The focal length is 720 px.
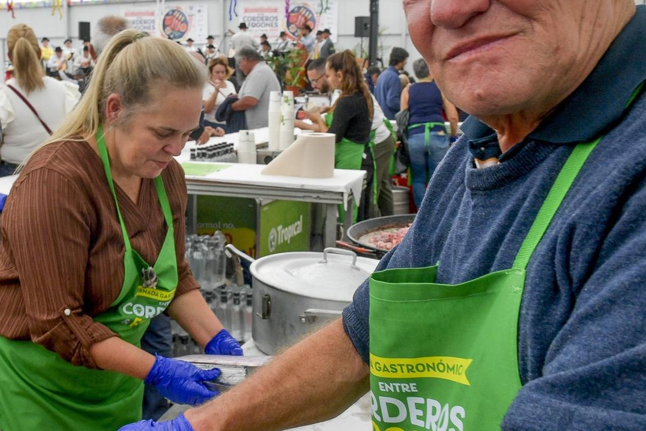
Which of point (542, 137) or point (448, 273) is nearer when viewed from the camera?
point (542, 137)

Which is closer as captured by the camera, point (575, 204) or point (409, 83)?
point (575, 204)

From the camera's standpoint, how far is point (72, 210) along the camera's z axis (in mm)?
1943

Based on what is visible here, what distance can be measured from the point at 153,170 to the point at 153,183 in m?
0.19

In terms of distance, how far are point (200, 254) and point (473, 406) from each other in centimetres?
295

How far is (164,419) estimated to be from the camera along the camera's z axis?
7.52 ft

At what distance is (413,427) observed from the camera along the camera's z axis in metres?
1.07

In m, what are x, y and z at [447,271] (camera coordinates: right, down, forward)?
(0.19, 0.09, 1.12)

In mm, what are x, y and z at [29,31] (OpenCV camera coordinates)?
(-2261, -1417, 5370)

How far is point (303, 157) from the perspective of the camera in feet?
14.1

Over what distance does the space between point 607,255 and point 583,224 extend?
0.14ft

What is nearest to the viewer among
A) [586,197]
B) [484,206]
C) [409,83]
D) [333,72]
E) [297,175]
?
[586,197]

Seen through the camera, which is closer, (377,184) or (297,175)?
(297,175)

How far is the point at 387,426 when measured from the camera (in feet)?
3.70

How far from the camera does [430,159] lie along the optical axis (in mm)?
8133

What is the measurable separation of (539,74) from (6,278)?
1707mm

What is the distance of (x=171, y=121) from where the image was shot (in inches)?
83.4

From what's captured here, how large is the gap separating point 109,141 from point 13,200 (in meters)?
0.34

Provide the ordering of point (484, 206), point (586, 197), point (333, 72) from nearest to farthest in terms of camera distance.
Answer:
point (586, 197), point (484, 206), point (333, 72)

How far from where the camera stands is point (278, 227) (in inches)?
194

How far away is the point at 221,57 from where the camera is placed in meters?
9.84

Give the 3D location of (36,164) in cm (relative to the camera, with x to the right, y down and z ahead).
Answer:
(-83, -15, 200)

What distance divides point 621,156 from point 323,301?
1573mm
